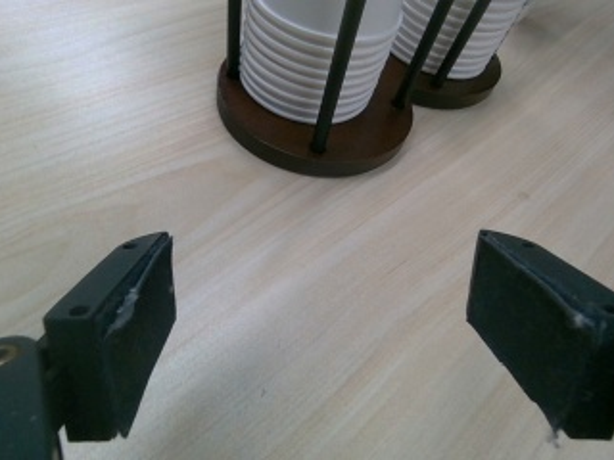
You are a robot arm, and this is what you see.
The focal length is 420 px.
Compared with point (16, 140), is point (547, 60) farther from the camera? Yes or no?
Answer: yes
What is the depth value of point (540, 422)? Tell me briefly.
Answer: 15.7 cm or so.
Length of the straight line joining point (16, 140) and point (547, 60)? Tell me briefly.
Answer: Roughly 36.3 cm in a straight line.
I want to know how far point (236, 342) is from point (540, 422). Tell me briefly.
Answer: Around 11.5 cm, point to point.
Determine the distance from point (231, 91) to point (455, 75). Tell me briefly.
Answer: Just about 13.9 cm.
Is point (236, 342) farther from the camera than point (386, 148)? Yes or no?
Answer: no
